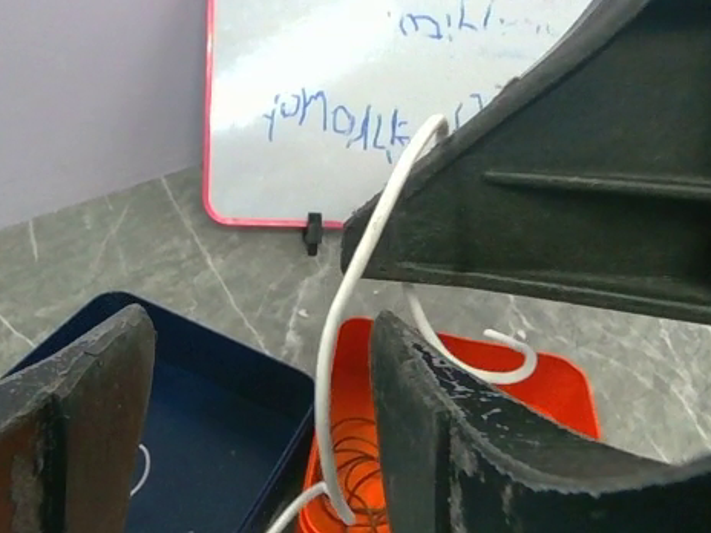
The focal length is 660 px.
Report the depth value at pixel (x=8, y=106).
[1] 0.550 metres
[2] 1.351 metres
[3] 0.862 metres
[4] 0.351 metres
[1]
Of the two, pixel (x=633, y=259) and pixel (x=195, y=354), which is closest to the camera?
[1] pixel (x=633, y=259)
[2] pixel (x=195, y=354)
[1]
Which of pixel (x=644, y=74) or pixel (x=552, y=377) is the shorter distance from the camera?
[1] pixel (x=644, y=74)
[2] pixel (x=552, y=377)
[1]
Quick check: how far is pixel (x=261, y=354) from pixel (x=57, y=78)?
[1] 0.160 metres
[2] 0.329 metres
[2]
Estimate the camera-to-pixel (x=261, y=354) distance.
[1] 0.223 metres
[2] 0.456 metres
[2]
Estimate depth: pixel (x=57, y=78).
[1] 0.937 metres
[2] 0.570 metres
[2]
